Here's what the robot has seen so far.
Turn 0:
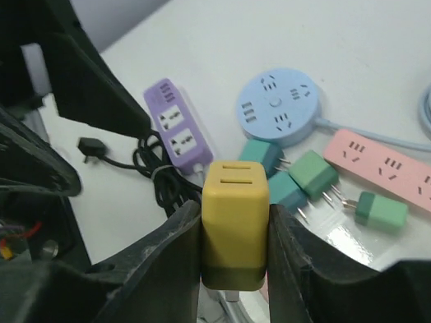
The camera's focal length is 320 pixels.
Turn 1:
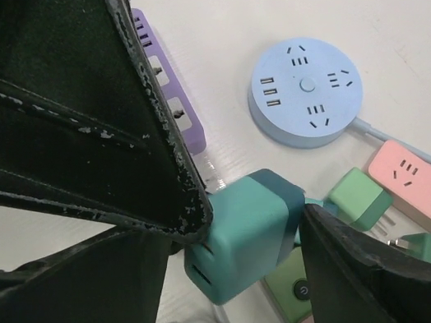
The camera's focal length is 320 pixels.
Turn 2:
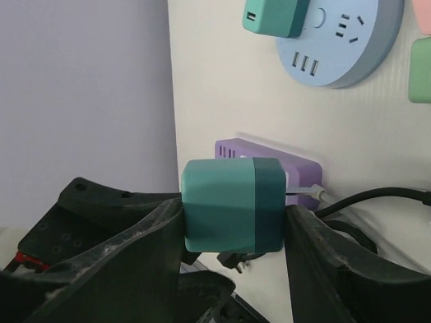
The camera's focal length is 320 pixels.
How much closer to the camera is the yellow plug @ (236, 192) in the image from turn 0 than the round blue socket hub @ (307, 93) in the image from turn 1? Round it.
18 cm
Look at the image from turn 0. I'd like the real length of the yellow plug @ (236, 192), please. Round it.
approximately 5 cm
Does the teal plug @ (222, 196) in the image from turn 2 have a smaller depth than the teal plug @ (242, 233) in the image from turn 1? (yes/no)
no
